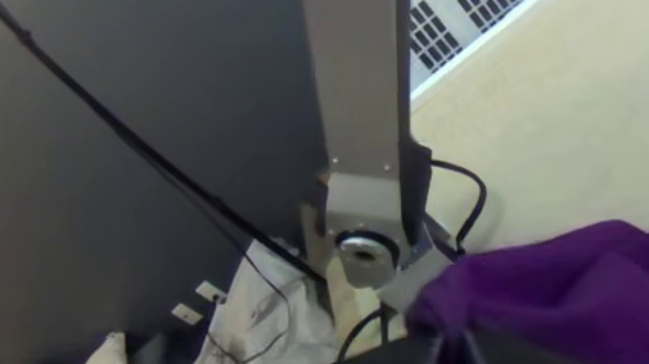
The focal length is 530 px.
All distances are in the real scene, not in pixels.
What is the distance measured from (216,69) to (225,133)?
20.9 cm

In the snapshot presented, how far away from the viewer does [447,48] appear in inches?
38.31

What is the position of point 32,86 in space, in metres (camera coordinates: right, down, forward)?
(-0.958, -0.301, 1.487)

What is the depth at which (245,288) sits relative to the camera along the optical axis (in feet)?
5.963

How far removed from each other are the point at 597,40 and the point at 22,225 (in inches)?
75.65

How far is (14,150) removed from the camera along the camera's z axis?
5.191 ft

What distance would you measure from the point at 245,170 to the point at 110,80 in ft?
1.730

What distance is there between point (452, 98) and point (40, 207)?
5.406 ft

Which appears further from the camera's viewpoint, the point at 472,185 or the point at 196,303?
the point at 196,303

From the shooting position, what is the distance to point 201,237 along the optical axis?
187.1 centimetres

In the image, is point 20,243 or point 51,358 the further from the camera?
point 51,358

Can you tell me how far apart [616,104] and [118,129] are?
1071mm

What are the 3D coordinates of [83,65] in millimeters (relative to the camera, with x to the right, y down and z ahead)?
(-749, -346, 1454)

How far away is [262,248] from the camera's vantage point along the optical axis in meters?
1.850

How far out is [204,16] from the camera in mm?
1439

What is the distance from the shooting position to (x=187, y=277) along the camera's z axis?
1.952m

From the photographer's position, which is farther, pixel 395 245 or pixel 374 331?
pixel 374 331

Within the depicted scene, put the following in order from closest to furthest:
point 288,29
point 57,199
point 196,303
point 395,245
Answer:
point 395,245, point 288,29, point 57,199, point 196,303

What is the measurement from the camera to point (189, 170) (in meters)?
1.670

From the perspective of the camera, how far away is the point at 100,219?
176.9 centimetres

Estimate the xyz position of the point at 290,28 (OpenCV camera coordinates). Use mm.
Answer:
(-113, -441, 1485)

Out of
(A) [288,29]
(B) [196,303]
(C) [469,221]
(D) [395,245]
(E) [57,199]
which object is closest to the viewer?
(D) [395,245]

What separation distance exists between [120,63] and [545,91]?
133.3cm
